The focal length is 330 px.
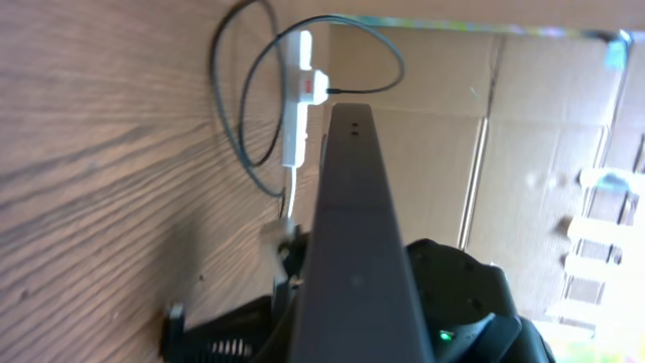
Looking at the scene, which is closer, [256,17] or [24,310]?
[24,310]

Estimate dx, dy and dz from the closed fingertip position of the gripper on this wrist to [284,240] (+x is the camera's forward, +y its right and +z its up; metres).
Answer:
(0.129, -0.025, -0.006)

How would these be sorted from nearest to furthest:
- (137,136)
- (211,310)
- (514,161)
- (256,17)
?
1. (137,136)
2. (211,310)
3. (256,17)
4. (514,161)

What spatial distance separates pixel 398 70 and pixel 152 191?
0.82 meters

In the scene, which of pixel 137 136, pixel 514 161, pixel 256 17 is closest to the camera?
pixel 137 136

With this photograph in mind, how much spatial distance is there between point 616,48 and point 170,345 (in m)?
1.10

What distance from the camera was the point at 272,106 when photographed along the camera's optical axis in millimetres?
443

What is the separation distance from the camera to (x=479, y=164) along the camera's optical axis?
2.981ft

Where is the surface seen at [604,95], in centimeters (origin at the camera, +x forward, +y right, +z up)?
(82.5, 71.5, 22.1)

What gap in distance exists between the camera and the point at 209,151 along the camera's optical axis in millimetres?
279

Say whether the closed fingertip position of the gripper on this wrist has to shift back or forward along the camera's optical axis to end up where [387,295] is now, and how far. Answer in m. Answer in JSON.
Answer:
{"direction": "back", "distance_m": 0.041}

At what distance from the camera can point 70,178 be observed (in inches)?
5.83

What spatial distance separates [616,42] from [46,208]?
1122 mm

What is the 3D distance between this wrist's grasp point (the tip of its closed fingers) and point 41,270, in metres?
0.13

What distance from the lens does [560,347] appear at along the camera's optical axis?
978mm

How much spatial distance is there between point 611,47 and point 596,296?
2.229ft

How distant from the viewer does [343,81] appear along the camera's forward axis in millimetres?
926

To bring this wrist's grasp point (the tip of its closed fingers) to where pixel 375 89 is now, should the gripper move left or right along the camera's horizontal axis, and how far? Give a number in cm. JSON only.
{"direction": "right", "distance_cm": 14.6}

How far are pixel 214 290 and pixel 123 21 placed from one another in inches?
9.45

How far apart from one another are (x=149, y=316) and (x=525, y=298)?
3.495 feet

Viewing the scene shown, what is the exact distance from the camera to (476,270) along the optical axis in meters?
0.21

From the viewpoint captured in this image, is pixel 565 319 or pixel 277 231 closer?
pixel 277 231

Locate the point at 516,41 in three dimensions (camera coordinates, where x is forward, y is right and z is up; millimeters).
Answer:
(839, 500, 363)

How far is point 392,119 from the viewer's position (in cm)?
92.1

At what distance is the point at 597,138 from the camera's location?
849 mm

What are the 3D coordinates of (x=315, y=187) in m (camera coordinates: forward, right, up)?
(0.911, -0.021, -0.014)
